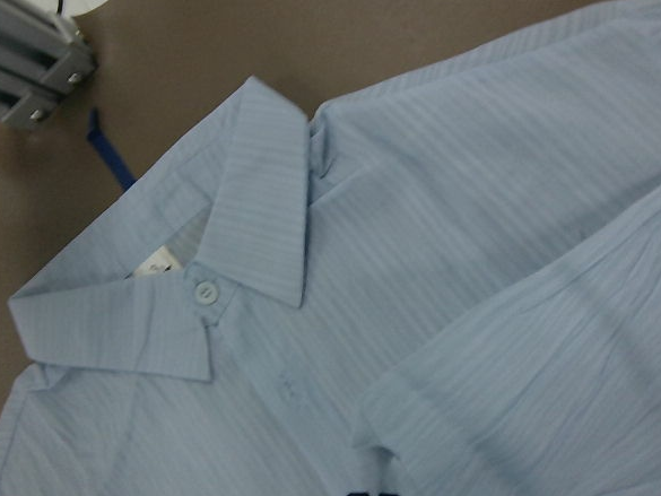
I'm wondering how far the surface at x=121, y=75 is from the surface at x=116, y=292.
128 mm.
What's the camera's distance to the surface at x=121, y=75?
308 mm.
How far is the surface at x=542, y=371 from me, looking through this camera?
214 mm.
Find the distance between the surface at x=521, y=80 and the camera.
248 mm.
